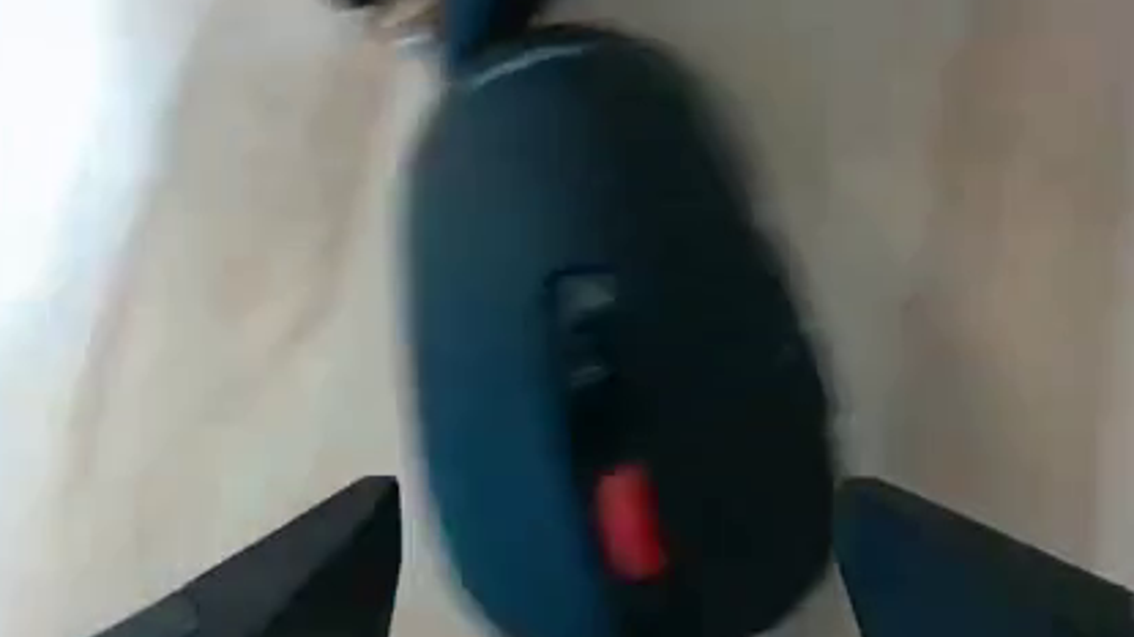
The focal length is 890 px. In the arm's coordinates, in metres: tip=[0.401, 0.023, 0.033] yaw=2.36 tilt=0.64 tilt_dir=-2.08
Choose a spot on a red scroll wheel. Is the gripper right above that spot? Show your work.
Red scroll wheel: at (627, 520)
Where the gripper would land: (625, 525)
Error right in the image ≈ 0.001 m
Error up in the image ≈ 0.001 m
Image right, in the arm's axes = (cos(yaw), sin(yaw)) = (cos(2.36), sin(2.36)) = (-0.710, 0.704)
Image up, in the arm's axes = (-sin(yaw), cos(yaw)) = (-0.704, -0.710)
Move = error right × image right + error up × image up = 0.001 × (-0.710, 0.704) + 0.001 × (-0.704, -0.710) = (-0.001, 0.000) m
Goal = tip + move = (0.401, 0.023) + (-0.001, 0.000) = (0.400, 0.023) m
Distance to move = √((-0.001)² + 0.000²) = 0.001 m
Lined up (within 0.02 m)? 0.001 < 0.02, so yes
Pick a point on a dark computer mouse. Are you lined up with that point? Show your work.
Dark computer mouse: at (607, 356)
Where the gripper would land: (625, 525)
Error right in the image ≈ -0.001 m
Error up in the image ≈ 0.022 m
Image right, in the arm's axes = (cos(yaw), sin(yaw)) = (cos(2.36), sin(2.36)) = (-0.710, 0.704)
Image up, in the arm's axes = (-sin(yaw), cos(yaw)) = (-0.704, -0.710)
Move = error right × image right + error up × image up = -0.001 × (-0.710, 0.704) + 0.022 × (-0.704, -0.710) = (-0.015, -0.016) m
Goal = tip + move = (0.401, 0.023) + (-0.015, -0.016) = (0.386, 0.007) m
Distance to move = √((-0.015)² + (-0.016)²) = 0.022 m
Lined up (within 0.02 m)? 0.022 ≥ 0.02, so no
